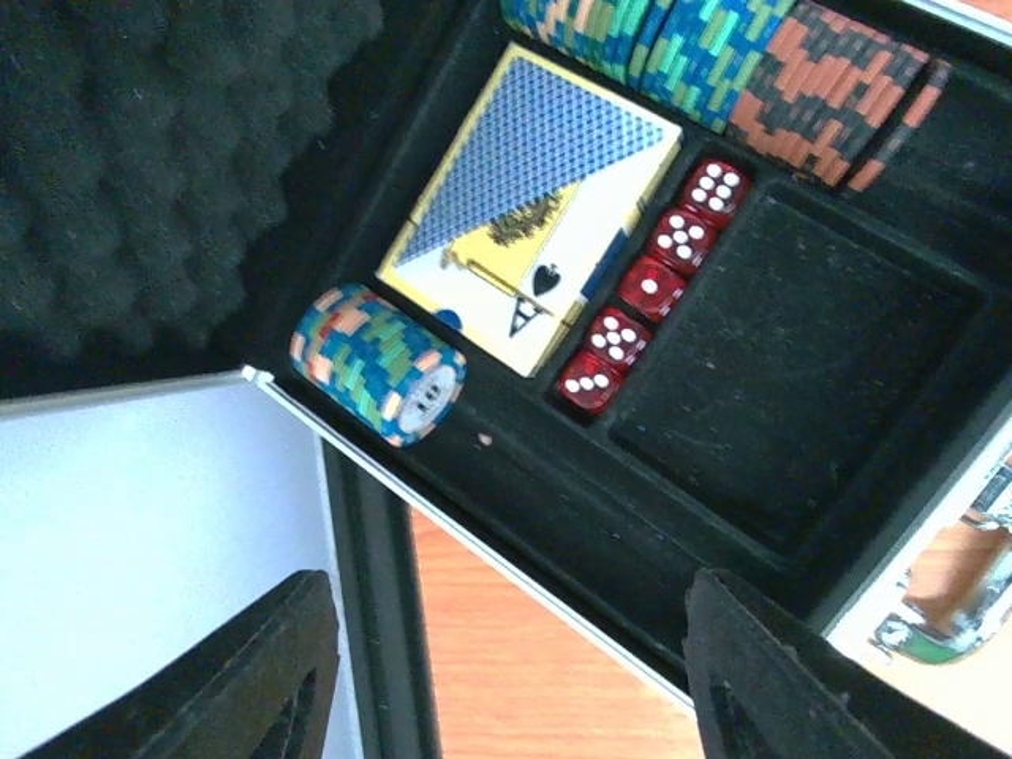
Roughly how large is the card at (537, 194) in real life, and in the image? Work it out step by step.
Actual size ≈ 8.9 cm
Opposite edges: (458, 330), (600, 87)
Size in the image = √((600 − 458)² + (330 − 87)²) = 281 px
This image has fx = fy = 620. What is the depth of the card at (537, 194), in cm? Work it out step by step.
Depth = focal length × actual size / size in the image = 620 × 8.9 / 281 = 19.6 cm
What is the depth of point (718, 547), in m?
0.192
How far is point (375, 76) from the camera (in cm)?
20.2
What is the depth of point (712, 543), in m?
0.193
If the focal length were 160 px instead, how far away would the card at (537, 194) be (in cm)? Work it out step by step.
Depth = focal length × actual size / size in the image = 160 × 8.9 / 281 = 5.1 cm
